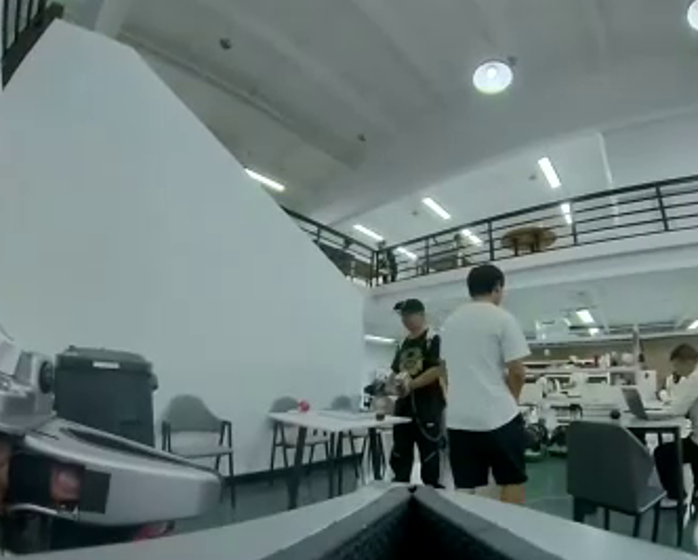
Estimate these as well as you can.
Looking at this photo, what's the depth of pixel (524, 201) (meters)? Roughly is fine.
6.7m

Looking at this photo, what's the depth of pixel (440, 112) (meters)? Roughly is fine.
5.5m

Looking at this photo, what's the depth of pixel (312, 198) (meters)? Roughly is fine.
7.9m

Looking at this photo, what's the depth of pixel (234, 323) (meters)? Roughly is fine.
2.7m

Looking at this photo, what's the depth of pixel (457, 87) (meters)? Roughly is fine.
4.9m

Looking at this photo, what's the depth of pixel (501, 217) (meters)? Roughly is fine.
4.8m

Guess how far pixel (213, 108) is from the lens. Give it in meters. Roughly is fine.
5.9m

